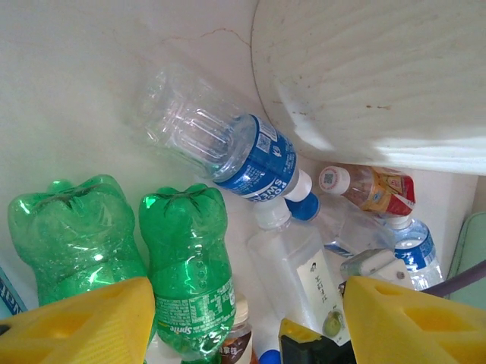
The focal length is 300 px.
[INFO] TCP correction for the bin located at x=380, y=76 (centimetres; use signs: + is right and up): [8.4, 5.1]
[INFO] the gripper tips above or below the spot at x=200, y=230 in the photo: below
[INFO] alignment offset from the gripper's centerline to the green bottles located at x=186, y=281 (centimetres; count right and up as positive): [-4.0, -7.4]
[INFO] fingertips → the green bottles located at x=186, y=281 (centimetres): 11.6
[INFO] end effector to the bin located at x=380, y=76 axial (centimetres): 13.0
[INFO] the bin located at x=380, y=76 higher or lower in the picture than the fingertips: higher
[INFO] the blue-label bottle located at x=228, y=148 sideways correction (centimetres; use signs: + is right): -1.3
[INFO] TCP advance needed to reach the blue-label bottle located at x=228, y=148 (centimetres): 13.9
